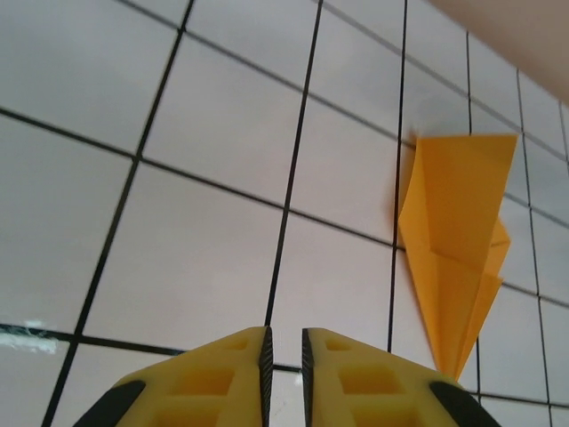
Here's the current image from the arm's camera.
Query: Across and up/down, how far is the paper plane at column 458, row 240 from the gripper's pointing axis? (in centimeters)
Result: right: 13.9 cm, then down: 7.1 cm
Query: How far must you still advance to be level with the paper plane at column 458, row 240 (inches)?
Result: 6.9 in
